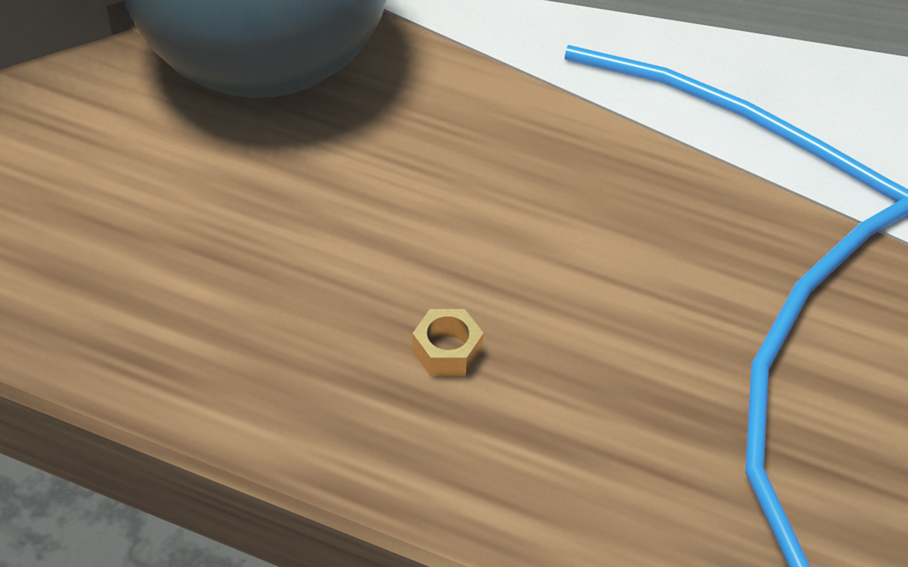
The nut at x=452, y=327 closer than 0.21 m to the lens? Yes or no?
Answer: no
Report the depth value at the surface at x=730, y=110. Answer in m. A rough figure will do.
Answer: 0.38 m
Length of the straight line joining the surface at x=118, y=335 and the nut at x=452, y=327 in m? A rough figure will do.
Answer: 0.07 m
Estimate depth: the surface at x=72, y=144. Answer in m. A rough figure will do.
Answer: 0.37 m
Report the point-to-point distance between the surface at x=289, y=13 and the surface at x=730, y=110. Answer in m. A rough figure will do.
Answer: 0.11 m
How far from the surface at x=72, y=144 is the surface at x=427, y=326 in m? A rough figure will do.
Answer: 0.10 m
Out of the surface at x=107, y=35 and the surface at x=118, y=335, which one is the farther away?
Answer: the surface at x=107, y=35
